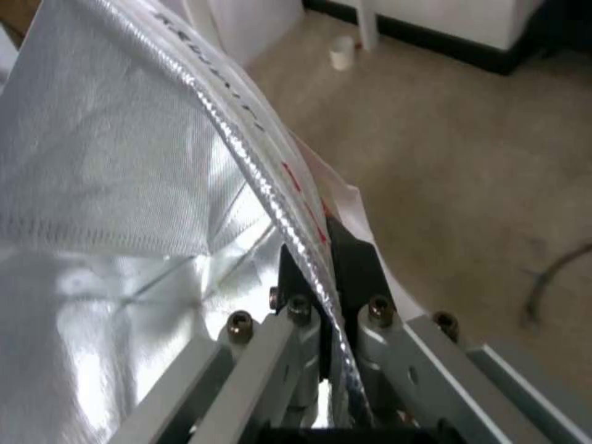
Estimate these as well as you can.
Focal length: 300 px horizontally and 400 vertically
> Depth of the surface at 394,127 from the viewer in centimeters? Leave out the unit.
83.7
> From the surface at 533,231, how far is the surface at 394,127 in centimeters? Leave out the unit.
38.4
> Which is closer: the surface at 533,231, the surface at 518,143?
surface at 533,231
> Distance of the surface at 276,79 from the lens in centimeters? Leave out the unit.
116.2
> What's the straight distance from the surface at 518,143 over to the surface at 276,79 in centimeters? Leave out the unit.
81.2
